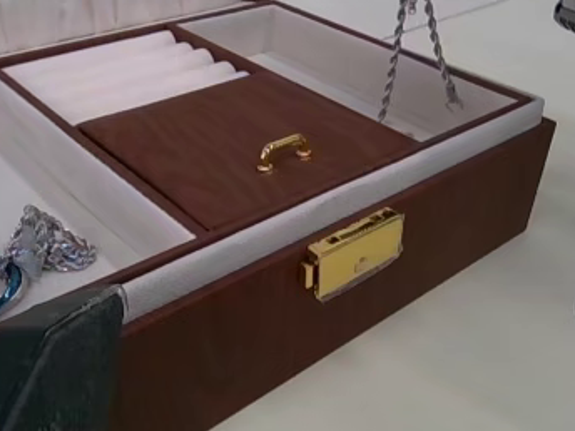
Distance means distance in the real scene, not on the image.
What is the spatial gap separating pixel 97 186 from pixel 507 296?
0.15m

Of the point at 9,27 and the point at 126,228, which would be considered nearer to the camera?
the point at 126,228

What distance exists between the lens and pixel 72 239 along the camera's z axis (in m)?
0.20

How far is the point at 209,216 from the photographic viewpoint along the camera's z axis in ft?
0.57

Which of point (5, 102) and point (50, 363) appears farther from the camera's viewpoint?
point (5, 102)

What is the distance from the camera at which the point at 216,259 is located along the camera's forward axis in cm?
16.4

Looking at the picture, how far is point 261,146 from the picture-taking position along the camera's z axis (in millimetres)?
204

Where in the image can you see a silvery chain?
[400, 35]

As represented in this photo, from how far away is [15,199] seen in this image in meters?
0.23

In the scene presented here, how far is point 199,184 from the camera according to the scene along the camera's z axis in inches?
7.31

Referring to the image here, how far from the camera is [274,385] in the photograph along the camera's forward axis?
197 mm

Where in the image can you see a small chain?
(59,243)

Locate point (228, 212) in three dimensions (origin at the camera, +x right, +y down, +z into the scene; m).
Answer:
(-0.016, -0.001, 0.175)

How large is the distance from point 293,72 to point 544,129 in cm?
13.4

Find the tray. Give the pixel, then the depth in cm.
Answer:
[248, 134], 21.1 cm

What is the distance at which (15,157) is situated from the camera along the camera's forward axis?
0.25m

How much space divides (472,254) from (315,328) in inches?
3.22

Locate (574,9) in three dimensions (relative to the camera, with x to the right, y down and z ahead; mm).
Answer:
(92, -66, 213)

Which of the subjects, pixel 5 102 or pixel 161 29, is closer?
pixel 5 102
